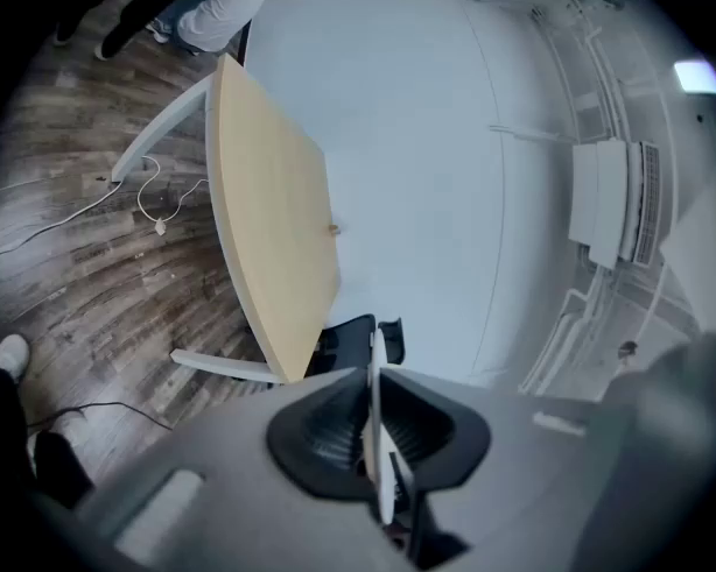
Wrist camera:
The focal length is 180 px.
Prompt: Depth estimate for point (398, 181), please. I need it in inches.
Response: 43.1 in

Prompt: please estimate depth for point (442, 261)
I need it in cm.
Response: 131.1 cm

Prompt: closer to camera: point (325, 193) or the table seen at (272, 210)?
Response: the table seen at (272, 210)

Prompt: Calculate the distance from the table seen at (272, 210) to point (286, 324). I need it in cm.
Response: 36.3 cm

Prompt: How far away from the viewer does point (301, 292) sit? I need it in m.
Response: 0.677 m

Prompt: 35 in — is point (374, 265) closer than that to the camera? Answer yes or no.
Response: no

